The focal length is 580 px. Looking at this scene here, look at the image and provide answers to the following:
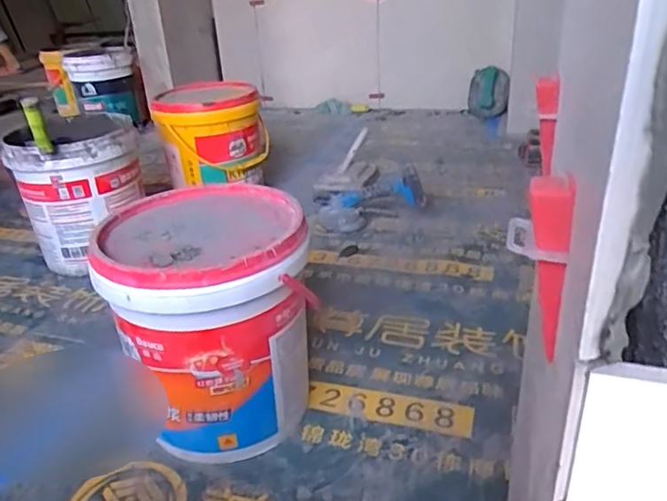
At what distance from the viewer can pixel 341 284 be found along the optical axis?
1331 millimetres

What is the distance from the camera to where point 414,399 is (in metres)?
0.970

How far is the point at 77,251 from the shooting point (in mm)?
1334

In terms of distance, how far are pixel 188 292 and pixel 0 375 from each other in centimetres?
60.6

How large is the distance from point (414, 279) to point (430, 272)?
45 millimetres

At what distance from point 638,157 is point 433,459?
2.650ft

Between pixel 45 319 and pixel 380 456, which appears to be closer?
pixel 380 456

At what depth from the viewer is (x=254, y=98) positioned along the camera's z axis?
1554 millimetres

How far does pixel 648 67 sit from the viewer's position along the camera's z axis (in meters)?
0.123

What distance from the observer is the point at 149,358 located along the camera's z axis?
31.08 inches

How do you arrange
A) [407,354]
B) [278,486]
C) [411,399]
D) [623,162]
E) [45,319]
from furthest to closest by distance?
1. [45,319]
2. [407,354]
3. [411,399]
4. [278,486]
5. [623,162]

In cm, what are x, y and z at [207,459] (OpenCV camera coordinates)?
(-19.1, 31.6, 86.7)

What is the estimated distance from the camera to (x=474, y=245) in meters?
1.455

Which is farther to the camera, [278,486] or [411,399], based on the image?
[411,399]

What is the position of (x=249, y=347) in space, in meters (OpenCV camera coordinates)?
(-0.114, 0.133, 0.781)

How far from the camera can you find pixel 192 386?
794 millimetres

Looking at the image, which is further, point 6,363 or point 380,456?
point 6,363

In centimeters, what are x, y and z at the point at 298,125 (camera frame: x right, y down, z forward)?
(-16.0, -56.7, 261.2)

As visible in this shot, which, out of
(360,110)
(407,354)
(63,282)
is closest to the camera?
(407,354)

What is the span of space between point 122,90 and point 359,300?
1.566m

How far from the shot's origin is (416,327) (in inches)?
45.05

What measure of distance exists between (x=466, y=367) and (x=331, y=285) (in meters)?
0.382

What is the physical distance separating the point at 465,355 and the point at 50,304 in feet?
2.942
